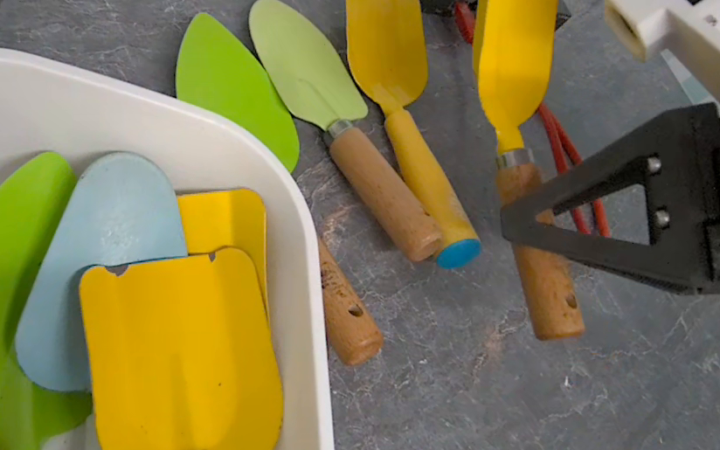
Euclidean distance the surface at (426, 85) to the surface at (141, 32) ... 0.218 m
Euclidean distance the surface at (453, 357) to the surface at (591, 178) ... 0.111 m
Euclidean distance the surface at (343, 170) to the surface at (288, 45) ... 0.092 m
